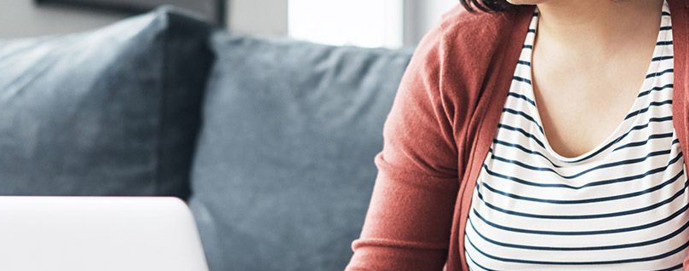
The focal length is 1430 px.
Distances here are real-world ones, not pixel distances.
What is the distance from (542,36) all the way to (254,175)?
725mm

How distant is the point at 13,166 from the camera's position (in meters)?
2.07

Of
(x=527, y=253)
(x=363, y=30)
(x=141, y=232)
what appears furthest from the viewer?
(x=363, y=30)

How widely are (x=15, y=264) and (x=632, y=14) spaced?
0.65 m

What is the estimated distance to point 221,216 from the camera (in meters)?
2.02

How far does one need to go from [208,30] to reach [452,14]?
80 cm

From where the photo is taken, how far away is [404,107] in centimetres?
141

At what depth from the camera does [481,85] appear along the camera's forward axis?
1359mm

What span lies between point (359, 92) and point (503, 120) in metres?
0.66

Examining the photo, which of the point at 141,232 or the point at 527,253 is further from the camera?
the point at 527,253

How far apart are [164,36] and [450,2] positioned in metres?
2.27

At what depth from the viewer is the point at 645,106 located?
1.26 m

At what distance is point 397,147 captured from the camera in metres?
1.40

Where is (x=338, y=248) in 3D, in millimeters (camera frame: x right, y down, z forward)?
(-8, 151, 1916)

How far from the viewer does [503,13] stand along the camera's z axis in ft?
4.60

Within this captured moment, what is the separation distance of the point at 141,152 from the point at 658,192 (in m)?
1.01

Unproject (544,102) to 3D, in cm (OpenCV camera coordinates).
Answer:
(19, -3, 134)

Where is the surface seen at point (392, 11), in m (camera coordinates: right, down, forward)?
(0.14, -0.37, 4.25)

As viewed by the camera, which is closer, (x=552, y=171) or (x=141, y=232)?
(x=141, y=232)

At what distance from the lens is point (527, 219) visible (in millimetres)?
1275

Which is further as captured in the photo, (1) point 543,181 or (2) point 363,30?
(2) point 363,30

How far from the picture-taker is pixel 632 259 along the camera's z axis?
4.06 ft

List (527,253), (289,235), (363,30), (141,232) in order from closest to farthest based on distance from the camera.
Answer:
(141,232)
(527,253)
(289,235)
(363,30)
